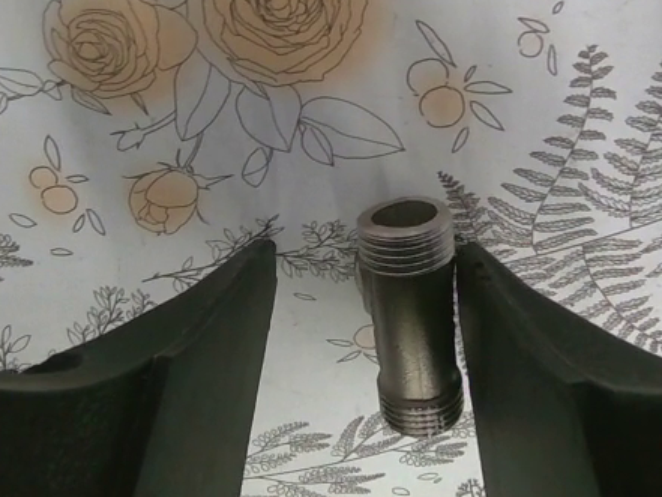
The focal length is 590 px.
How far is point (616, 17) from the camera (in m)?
0.131
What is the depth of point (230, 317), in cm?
10.3
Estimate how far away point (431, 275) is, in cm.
13.0
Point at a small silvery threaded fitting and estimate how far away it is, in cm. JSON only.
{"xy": [406, 236], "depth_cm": 12.7}
